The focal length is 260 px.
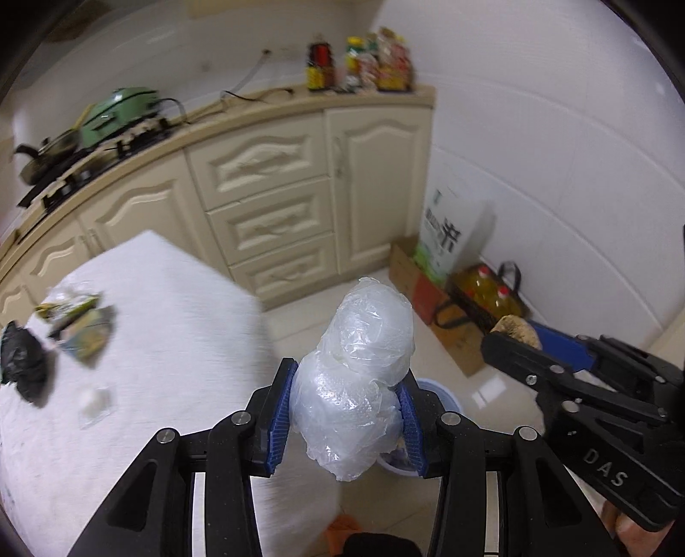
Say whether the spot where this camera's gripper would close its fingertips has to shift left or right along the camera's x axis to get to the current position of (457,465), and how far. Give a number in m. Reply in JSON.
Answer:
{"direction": "right", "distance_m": 0.029}

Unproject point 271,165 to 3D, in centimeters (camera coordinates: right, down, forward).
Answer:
(-21.0, -38.2, 69.2)

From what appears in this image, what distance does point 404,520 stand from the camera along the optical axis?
0.564 meters

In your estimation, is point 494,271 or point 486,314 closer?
point 486,314

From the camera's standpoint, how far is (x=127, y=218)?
1.857ft

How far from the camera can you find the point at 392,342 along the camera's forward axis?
10.3 cm

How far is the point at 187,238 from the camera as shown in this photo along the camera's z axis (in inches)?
28.15

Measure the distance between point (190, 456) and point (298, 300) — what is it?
3.549 ft

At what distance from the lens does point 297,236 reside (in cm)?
91.0

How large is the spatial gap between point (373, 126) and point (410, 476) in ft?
3.534

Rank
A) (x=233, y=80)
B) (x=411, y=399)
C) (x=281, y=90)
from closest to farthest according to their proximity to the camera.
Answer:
(x=411, y=399) < (x=233, y=80) < (x=281, y=90)

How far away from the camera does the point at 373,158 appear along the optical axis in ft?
2.672

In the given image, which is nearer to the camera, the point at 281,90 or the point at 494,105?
the point at 494,105

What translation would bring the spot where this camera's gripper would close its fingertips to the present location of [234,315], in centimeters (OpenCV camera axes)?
(-8.7, -2.1, 7.2)

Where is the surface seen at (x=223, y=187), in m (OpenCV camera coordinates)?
(-0.345, -0.316, 0.671)

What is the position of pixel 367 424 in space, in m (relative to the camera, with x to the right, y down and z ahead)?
(0.008, 0.045, 0.089)

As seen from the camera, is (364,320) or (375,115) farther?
(375,115)

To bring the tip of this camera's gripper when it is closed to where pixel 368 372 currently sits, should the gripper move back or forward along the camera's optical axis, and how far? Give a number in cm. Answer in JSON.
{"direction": "back", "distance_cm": 3.2}

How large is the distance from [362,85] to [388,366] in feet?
3.246

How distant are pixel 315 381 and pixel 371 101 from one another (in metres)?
0.847

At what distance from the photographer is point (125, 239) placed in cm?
59.8

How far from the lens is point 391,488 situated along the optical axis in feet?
2.093

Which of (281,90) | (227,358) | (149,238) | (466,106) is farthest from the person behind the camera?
(281,90)

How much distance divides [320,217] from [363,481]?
0.858m

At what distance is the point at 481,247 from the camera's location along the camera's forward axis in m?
0.829

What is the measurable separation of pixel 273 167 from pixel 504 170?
670mm

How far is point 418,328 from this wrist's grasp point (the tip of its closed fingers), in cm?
94.5
